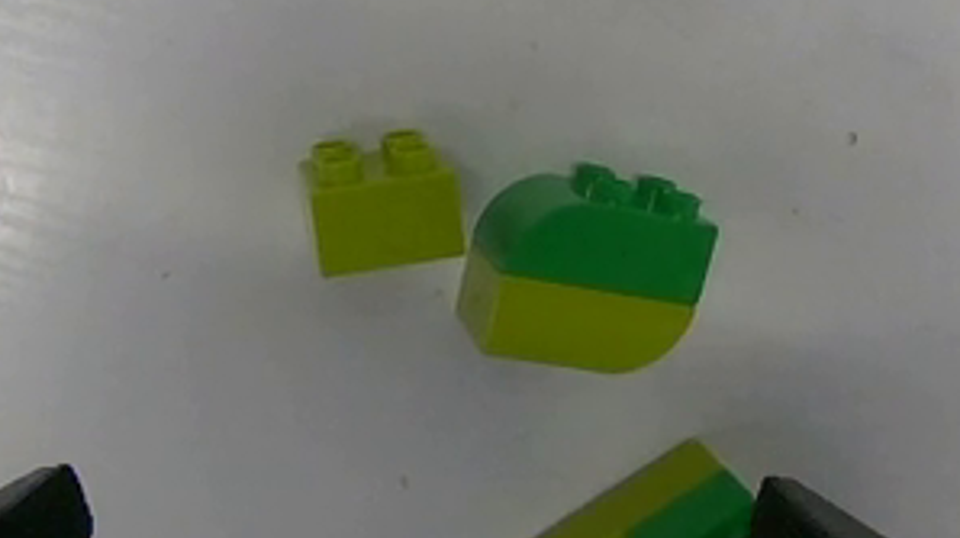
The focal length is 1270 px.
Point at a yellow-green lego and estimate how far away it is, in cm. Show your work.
Location: (384, 207)
Opposite edges: (309, 211), (459, 188)
Size in the image = sqrt((459 - 309)**2 + (211 - 188)**2) = 152 px
Physical size ~ 3.2 cm
Depth = focal length * physical size / size in the image = 1270 * 3.2 / 152 = 26.7 cm
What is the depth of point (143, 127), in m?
0.28
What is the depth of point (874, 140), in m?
0.32
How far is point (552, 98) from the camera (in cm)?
29.8
